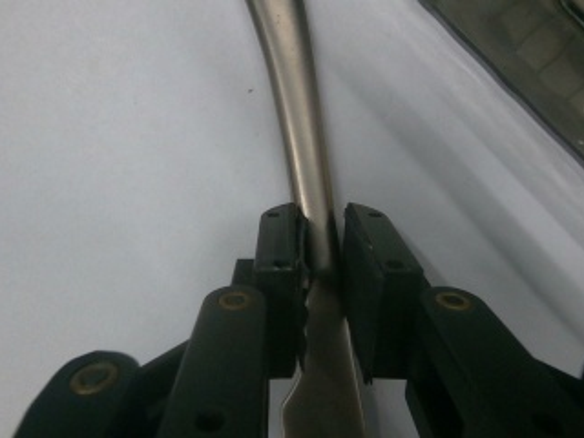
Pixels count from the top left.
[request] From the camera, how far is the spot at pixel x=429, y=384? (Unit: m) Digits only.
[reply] 0.065
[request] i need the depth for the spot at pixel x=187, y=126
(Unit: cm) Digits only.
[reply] 11.6
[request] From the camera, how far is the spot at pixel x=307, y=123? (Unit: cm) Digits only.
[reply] 10.0
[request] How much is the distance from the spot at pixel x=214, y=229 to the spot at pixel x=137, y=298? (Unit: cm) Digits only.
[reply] 2.8
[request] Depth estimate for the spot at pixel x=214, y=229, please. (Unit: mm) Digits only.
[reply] 111
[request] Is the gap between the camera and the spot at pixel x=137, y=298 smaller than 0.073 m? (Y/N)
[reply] N
